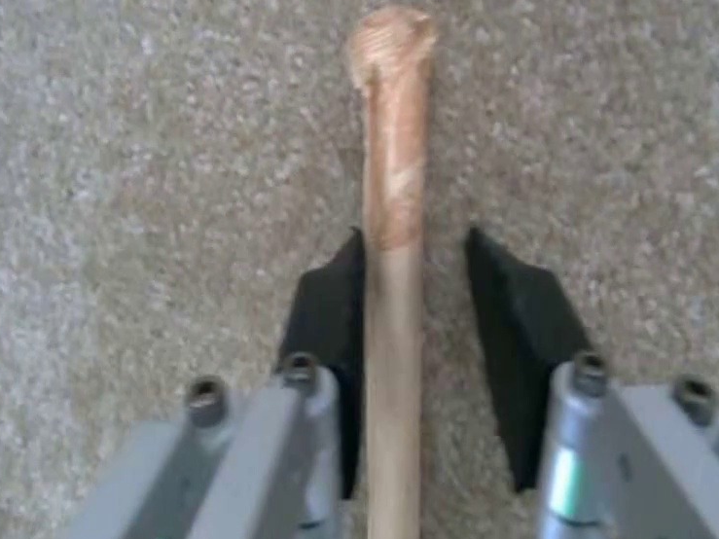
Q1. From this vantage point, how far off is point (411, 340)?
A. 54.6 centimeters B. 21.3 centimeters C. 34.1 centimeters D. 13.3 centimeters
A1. D

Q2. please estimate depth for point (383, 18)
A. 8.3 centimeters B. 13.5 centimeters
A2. B

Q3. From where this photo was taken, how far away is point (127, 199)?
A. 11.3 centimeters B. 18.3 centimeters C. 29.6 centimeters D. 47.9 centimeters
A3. B

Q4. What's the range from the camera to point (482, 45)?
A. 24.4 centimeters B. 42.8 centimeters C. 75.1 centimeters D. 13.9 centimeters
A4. D

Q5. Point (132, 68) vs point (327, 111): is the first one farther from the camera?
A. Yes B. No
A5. A

